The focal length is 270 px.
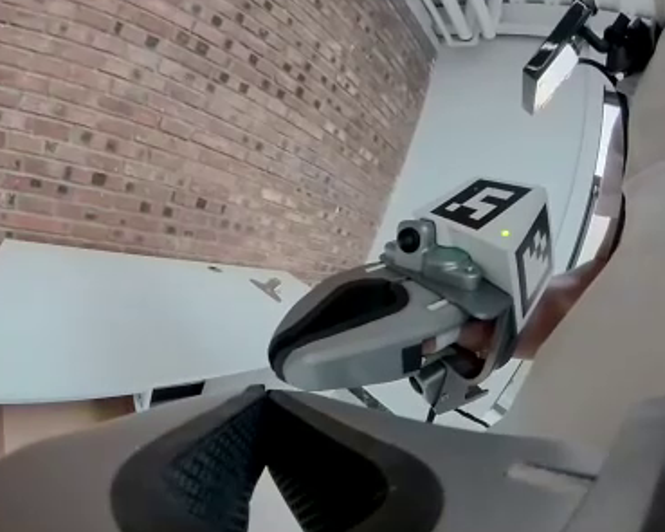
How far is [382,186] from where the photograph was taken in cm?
180.8

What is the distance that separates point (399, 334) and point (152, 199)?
947 mm

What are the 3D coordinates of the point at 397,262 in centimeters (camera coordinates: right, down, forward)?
(4.5, -0.2, 19.5)

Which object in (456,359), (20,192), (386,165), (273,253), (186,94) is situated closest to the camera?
(456,359)

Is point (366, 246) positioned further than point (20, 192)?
Yes

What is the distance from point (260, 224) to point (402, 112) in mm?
1237

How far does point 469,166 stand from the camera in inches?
65.25

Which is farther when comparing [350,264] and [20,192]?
[350,264]

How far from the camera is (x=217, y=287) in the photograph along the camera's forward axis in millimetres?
864

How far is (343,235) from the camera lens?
169.1 cm

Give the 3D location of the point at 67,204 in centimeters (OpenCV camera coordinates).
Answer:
(-79.6, -19.0, 56.9)

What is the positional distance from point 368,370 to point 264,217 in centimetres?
112.8

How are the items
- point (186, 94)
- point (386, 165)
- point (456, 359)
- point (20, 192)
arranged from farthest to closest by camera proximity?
point (386, 165), point (186, 94), point (20, 192), point (456, 359)

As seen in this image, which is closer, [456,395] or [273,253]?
[456,395]

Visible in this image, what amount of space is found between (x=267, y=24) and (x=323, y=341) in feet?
3.944

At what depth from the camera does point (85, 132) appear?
536mm

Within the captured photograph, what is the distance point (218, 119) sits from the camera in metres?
0.848

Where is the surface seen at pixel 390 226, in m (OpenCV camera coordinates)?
(0.407, -0.274, 1.936)

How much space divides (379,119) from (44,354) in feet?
5.806

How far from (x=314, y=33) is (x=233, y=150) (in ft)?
2.173

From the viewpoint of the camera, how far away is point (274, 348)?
0.143m

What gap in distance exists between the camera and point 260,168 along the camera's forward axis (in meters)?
1.067

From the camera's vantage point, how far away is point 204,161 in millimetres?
873
